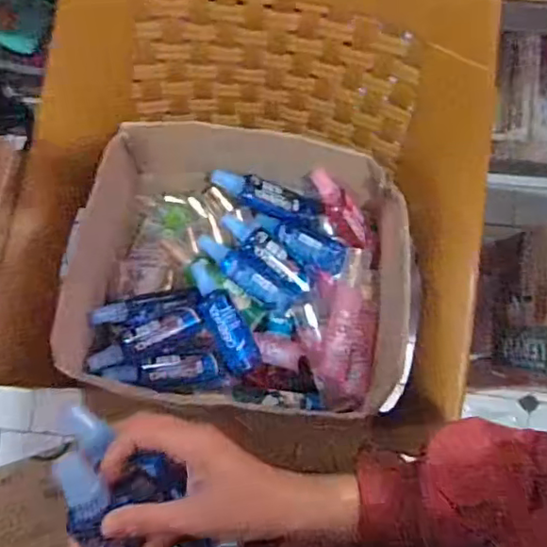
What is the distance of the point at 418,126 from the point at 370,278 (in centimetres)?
19.9

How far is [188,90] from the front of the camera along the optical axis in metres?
0.730

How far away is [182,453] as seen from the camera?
38.1cm

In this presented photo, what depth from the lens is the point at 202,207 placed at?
79.6 centimetres

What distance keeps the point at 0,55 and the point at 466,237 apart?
95.1 cm

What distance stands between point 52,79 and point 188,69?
156 mm

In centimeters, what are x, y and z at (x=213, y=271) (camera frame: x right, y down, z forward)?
(-7.7, -0.3, 75.4)

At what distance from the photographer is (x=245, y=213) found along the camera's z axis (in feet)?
2.573

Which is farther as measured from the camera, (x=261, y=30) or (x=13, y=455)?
(x=13, y=455)

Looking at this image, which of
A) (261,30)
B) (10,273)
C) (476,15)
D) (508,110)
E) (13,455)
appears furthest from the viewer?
(13,455)

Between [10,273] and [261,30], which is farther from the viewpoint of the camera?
[10,273]

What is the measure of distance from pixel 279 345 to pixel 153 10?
0.418 meters

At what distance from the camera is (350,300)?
0.732 m

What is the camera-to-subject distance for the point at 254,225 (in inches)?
30.38

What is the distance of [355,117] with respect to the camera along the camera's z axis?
708 mm

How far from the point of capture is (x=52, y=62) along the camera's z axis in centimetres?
66.3

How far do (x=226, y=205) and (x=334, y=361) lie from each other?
0.857 ft

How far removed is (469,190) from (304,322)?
25.9 cm

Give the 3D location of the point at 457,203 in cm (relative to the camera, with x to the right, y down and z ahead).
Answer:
(22.2, -8.5, 70.5)

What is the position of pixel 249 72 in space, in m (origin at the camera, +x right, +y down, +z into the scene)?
(-0.029, -0.240, 0.695)

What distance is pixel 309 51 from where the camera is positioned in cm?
64.9

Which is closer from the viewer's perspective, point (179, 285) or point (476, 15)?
point (476, 15)

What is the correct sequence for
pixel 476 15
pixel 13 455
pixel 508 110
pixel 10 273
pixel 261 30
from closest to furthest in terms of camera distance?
pixel 476 15 → pixel 261 30 → pixel 10 273 → pixel 508 110 → pixel 13 455
